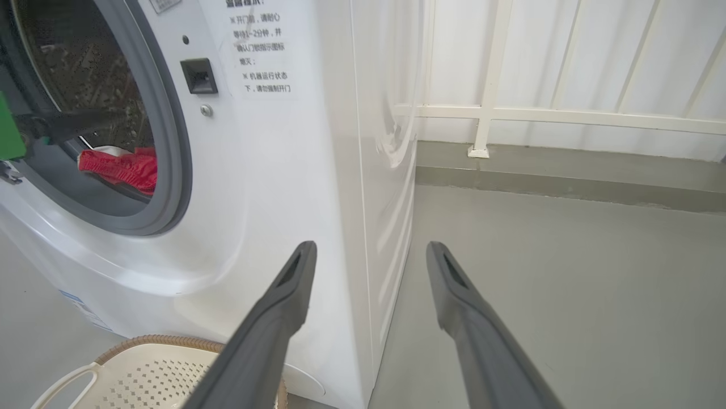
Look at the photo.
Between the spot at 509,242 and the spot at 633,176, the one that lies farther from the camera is the spot at 633,176.
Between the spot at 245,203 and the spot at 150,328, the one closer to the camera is the spot at 245,203.
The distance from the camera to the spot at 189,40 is 16.6 centimetres.
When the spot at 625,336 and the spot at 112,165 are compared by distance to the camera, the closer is the spot at 112,165.
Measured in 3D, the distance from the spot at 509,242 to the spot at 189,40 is 72.8 centimetres.
